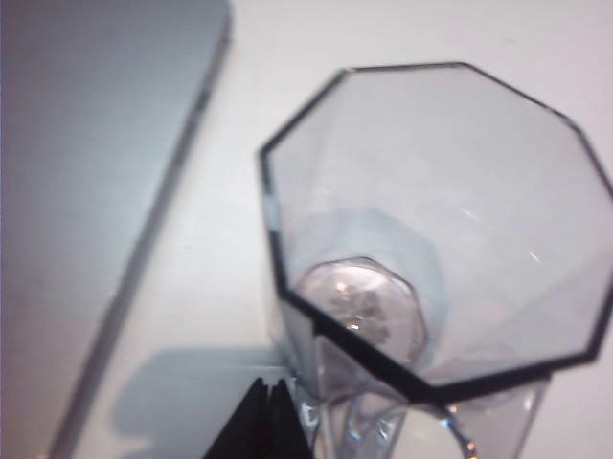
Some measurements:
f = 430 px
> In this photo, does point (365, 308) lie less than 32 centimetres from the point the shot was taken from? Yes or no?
yes
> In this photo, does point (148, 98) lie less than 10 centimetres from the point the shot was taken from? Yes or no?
no
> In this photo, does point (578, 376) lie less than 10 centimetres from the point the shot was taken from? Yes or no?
no
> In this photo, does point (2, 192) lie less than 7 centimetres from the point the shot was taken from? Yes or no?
no
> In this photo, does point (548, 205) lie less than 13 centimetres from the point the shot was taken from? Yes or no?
no
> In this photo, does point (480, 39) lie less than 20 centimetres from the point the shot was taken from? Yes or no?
no
